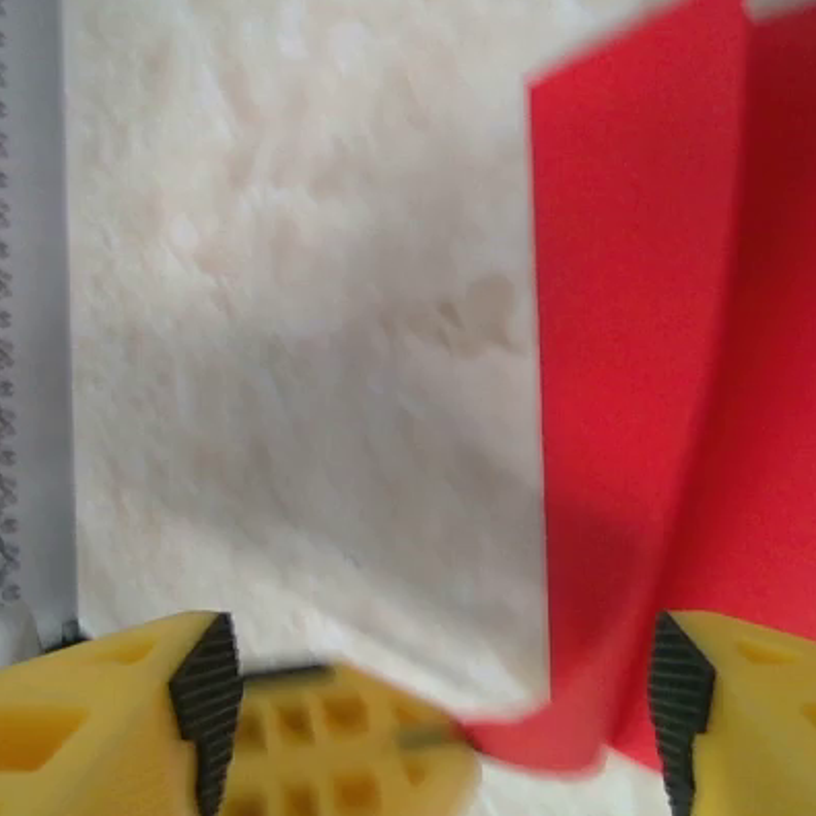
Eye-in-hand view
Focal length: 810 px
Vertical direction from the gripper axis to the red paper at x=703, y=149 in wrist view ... up
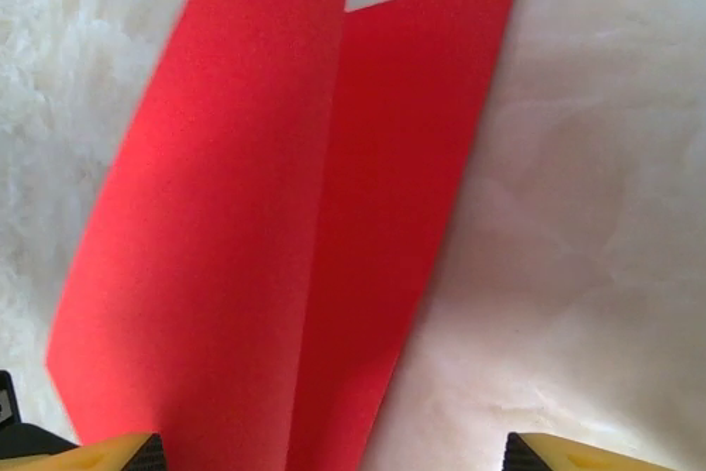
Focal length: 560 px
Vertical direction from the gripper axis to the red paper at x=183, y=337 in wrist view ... up
